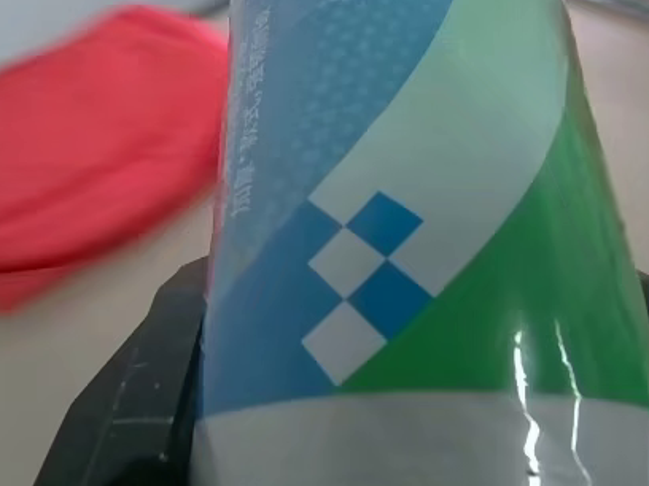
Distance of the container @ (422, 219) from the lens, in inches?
~2 inches.
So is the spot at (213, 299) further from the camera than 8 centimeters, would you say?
No.
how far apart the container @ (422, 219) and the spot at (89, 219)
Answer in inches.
~12 inches.
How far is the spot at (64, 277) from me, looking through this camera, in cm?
~33 centimeters.
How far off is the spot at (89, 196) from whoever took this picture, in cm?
~33 centimeters.
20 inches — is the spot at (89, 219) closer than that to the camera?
Yes.
